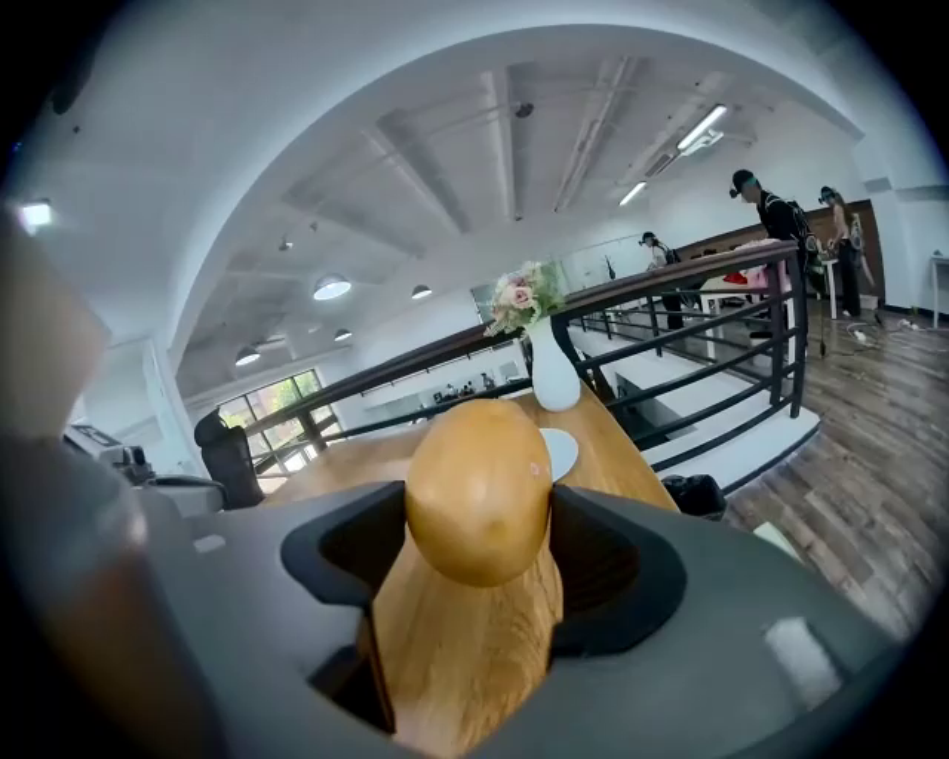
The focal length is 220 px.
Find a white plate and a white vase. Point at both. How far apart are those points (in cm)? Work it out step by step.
White plate: at (561, 446), depth ~ 33.7 cm
White vase: at (555, 375), depth ~ 45.1 cm
Difference in the image plane ~ 11.8 cm
Depth difference = 45.1 - 33.7 = 11.4 cm
Distance = sqrt(difference in the image plane**2 + depth difference**2) = sqrt(11.8**2 + 11.4**2) = 16.4 cm
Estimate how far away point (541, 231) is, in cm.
525.9
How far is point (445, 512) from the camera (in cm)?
7.4
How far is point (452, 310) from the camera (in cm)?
635.3
